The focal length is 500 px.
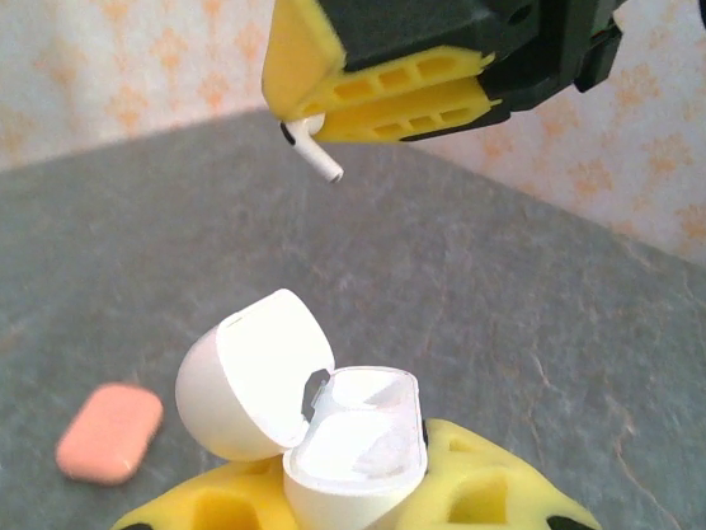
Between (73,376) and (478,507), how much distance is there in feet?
1.084

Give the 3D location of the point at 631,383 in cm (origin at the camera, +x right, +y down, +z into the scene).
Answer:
(23.1, 9.8, 41.3)

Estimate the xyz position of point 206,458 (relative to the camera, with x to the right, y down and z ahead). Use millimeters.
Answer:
(-88, 116, 295)

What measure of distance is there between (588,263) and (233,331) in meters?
0.566

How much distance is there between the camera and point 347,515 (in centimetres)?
6.4

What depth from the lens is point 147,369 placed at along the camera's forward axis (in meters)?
0.342

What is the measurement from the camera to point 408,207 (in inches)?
23.72

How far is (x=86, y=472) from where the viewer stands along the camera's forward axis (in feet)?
0.863

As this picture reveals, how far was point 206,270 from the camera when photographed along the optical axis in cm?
44.3

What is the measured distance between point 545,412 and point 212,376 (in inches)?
14.13

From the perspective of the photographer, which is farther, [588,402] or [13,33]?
[13,33]

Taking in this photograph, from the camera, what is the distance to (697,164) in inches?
23.92

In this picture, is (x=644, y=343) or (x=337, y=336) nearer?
(x=337, y=336)

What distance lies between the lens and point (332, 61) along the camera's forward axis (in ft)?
0.412

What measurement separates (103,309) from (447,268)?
31.7 centimetres

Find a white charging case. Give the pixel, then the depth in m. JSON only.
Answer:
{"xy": [348, 446], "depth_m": 0.073}

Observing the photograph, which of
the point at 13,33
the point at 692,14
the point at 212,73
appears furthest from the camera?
the point at 212,73

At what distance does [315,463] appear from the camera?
7.0cm
